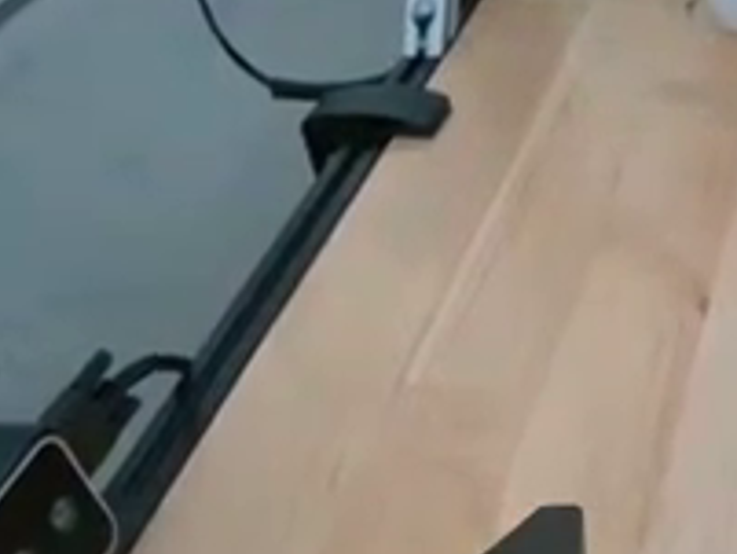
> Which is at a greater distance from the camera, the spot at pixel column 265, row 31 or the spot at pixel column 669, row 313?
the spot at pixel column 265, row 31
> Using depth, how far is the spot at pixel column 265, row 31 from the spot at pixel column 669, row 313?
around 2170 mm
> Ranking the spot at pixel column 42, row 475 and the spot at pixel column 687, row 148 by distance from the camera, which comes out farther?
the spot at pixel column 687, row 148
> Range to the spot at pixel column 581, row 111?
around 498 mm
